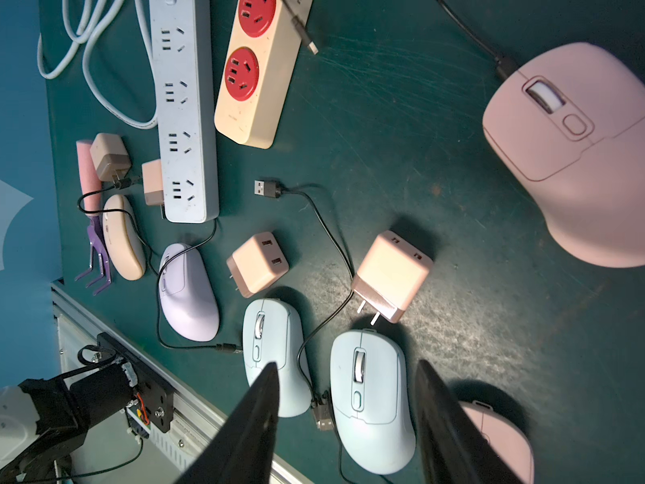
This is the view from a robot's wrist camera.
Query: Guess how far the spot at pixel (238, 206) is from the lens. Reply in plain English.
Result: I'd say 280 mm.
Query: Point to any rounded pink plastic wireless mouse, then give the depth in mm.
Result: (595, 154), 113 mm
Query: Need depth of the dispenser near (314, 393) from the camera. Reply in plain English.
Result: This photo doesn't show any dispenser.
